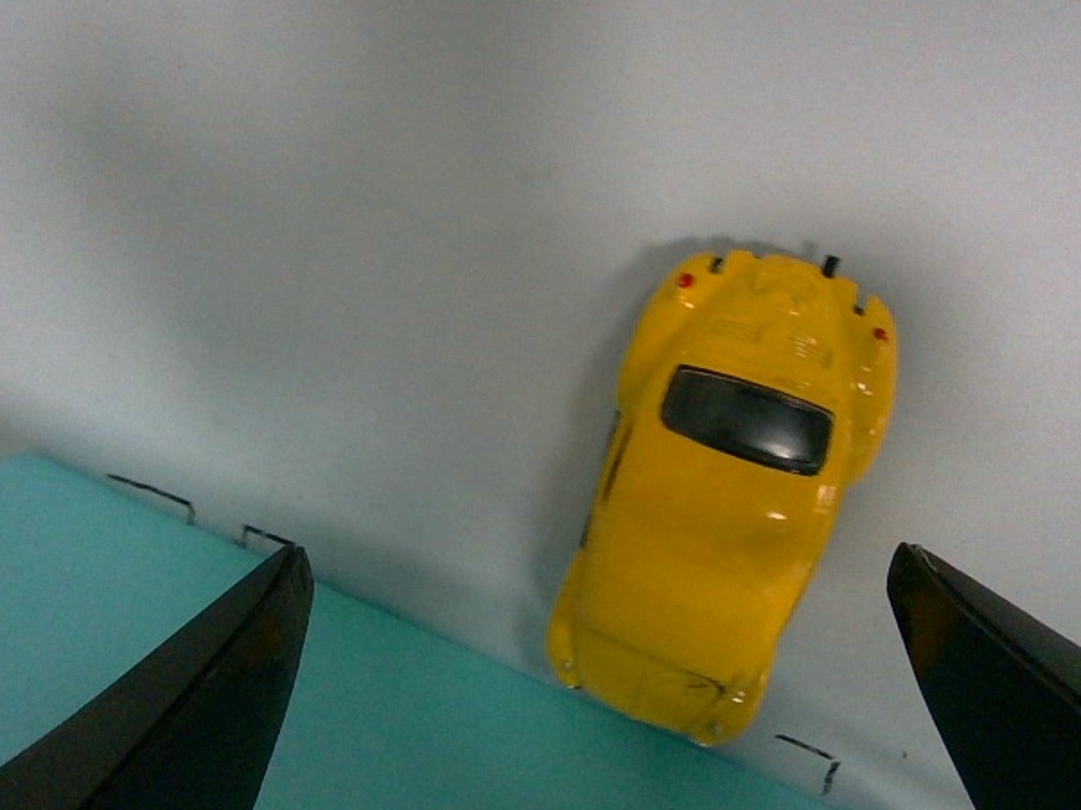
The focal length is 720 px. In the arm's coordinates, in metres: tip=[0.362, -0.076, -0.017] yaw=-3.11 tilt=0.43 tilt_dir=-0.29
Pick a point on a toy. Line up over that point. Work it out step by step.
Toy: at (731, 487)
Going straight down, the gripper lands at: (620, 496)
Error right in the image ≈ 0.017 m
Error up in the image ≈ 0.005 m
Image right, in the arm's axes = (cos(yaw), sin(yaw)) = (cos(-3.11), sin(-3.11)) = (-1.000, -0.032)
Image up, in the arm's axes = (-sin(yaw), cos(yaw)) = (0.032, -1.000)
Move = error right × image right + error up × image up = 0.017 × (-1.000, -0.032) + 0.005 × (0.032, -1.000) = (-0.017, -0.006) m
Goal = tip + move = (0.362, -0.076) + (-0.017, -0.006) = (0.345, -0.082) m
Distance to move = √((-0.017)² + (-0.006)²) = 0.018 m
Lined up before the move (within 0.02 m)? 0.018 < 0.02, so yes
